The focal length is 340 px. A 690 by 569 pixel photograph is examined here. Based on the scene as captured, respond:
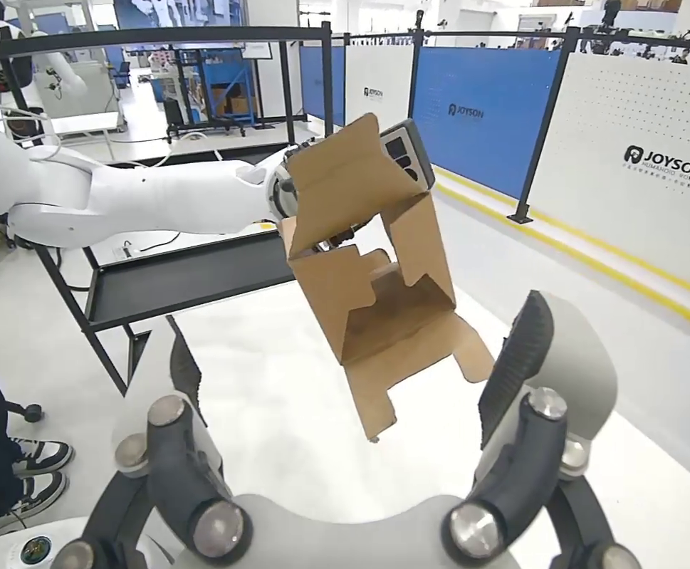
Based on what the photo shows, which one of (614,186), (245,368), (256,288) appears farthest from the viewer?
(614,186)

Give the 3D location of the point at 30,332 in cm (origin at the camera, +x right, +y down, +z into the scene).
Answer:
(-124.6, 19.2, 137.2)

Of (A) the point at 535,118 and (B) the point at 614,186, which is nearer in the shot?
(B) the point at 614,186

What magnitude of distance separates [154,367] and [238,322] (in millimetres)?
599

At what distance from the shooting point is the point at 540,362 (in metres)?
0.08

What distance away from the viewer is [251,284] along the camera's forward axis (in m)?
1.06

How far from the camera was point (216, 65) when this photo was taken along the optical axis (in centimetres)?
359.9

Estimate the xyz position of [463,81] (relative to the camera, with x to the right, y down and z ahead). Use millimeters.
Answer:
(844, -1458, 2379)

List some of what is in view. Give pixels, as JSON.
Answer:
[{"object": "carton", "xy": [373, 275]}]

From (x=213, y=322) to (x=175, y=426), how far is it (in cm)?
63.4

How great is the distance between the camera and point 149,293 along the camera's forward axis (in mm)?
1037

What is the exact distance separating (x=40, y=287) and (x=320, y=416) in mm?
1785

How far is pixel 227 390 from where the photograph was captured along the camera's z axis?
1.793ft

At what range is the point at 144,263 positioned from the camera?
118.3cm

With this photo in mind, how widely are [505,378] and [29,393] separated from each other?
1.54 m

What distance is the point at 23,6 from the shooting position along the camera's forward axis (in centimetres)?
257.2

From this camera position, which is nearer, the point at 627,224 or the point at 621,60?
the point at 621,60

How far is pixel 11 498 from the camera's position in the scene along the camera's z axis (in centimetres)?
77.4
